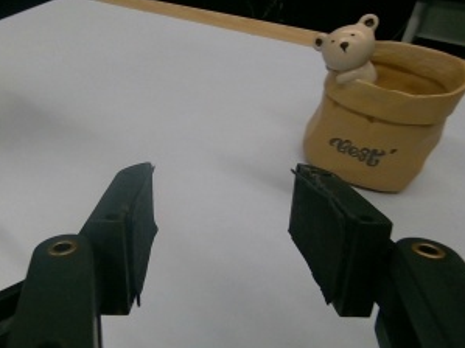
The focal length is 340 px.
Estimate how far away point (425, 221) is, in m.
0.213
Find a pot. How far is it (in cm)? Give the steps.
Position in the image: (384, 123)
Opposite edges: (325, 80), (439, 139)
Apparent span = sqrt((439 - 325)^2 + (139 - 80)^2) = 128 px
Real span: about 7.6 cm
Distance = focal length * real span / apparent span = 340 * 7.6 / 128 = 20.2 cm
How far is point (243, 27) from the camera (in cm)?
51.9
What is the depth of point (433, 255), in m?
0.065
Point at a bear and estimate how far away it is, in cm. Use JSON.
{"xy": [349, 45], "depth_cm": 18.5}
